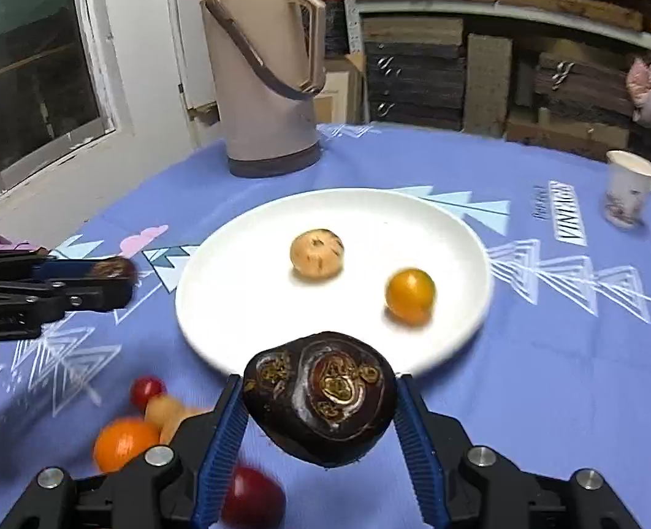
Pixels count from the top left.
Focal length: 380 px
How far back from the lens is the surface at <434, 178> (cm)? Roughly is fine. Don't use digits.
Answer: Fifty centimetres.
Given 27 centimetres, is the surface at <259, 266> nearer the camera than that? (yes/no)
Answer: No.
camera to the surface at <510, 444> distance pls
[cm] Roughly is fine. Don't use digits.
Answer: Nineteen centimetres.
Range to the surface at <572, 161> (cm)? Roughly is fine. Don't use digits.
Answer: Fifty-four centimetres.
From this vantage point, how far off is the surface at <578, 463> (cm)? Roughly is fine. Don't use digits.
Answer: Seventeen centimetres.
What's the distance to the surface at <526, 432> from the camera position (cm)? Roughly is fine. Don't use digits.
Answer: Twenty centimetres.
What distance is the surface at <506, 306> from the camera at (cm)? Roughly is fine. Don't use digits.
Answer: Twenty-nine centimetres.
